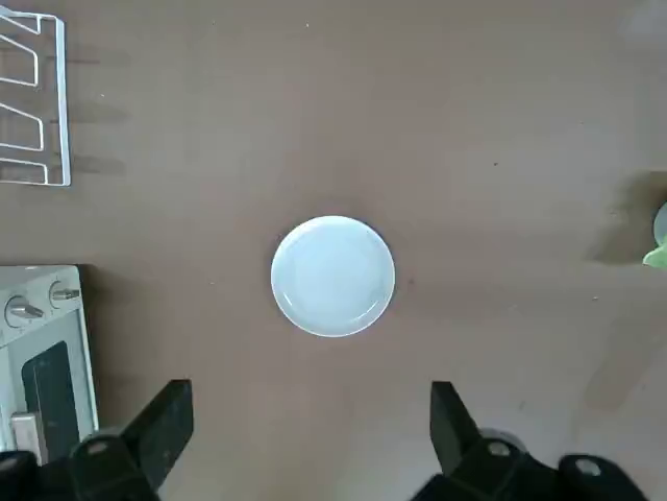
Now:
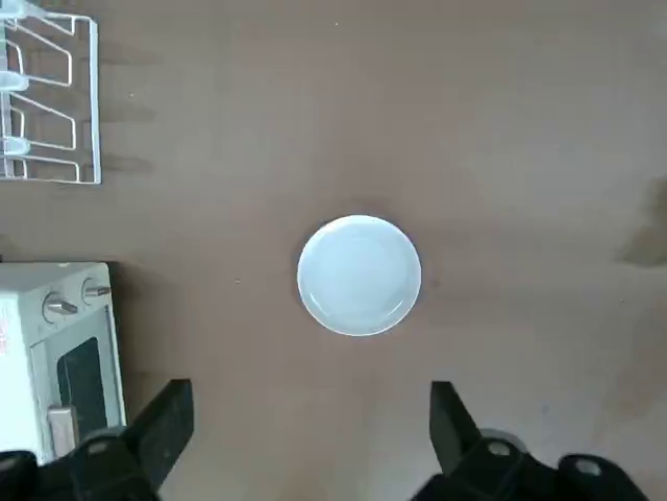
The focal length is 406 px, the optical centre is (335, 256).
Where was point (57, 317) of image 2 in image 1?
[22, 322]
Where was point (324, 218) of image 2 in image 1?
[298, 219]
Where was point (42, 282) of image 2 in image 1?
[5, 286]
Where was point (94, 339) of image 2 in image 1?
[63, 343]
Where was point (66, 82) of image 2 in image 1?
[32, 83]
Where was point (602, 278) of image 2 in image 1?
[575, 276]
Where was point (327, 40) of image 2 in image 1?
[298, 40]
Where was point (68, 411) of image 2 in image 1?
[32, 418]
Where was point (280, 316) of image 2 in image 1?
[255, 318]
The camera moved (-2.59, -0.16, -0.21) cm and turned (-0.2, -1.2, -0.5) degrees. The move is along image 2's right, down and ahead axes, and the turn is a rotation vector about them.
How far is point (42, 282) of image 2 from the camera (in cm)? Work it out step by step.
Same point in image 1: (5, 286)
Lens distortion: small
With the camera's turn undone = (5, 286) rotated by (0.2, 1.2, 0.5) degrees = (19, 281)
Shift in x = 19 − 42 = -23 px
Pixels from centre = 19 − 335 = -316 px
Depth = (focal length × move right − pixels from centre × move ahead) ÷ shift = (406 × (-2.59) − (-316) × (-0.21)) ÷ (-23) = (-1051.54 − 66.36) ÷ (-23) = -1117.9 ÷ (-23) = 48.6 cm
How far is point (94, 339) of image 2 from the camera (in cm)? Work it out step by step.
Same point in image 1: (63, 343)
Lens distortion: small
With the camera's turn undone = (63, 343) rotated by (0.2, 1.2, 0.5) degrees = (75, 338)
Shift in x = 75 − 94 = -19 px
Pixels from centre = 75 − 335 = -260 px
Depth = (focal length × move right − pixels from centre × move ahead) ÷ shift = (406 × (-2.59) − (-260) × (-0.21)) ÷ (-19) = (-1051.54 − 54.6) ÷ (-19) = -1106.14 ÷ (-19) = 58.2 cm
